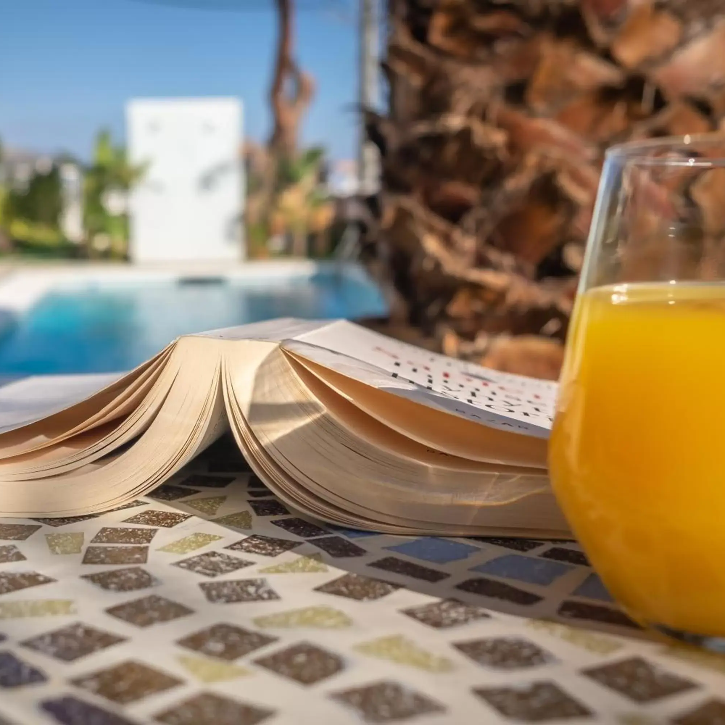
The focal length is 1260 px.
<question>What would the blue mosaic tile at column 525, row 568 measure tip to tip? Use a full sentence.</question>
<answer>Lengthwise, the blue mosaic tile at column 525, row 568 comes in at around 27 mm.</answer>
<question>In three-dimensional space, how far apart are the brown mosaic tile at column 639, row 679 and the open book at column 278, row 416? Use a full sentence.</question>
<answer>The vector from the brown mosaic tile at column 639, row 679 to the open book at column 278, row 416 has a length of 125 mm.</answer>
